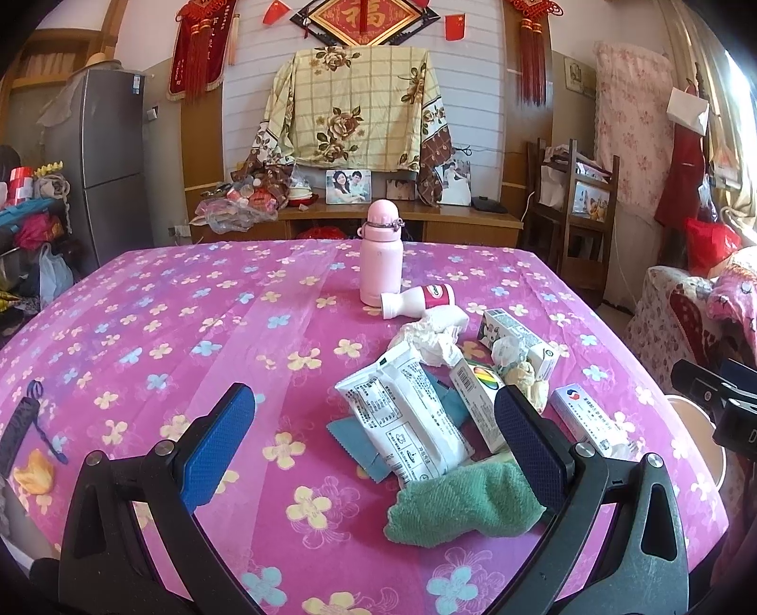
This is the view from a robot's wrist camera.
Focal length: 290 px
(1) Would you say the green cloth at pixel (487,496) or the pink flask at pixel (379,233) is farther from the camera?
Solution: I'd go with the pink flask.
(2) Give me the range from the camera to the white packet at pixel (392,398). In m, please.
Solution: I'd say 0.237 m.
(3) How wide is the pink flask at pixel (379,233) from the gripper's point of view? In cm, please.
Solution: About 6.5 cm, judging by the image.
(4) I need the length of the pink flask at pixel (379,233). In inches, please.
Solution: Maybe 6.6 in.
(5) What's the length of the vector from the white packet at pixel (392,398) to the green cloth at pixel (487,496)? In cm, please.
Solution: Roughly 11.4 cm.
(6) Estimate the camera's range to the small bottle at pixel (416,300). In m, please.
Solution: Close to 0.424 m.
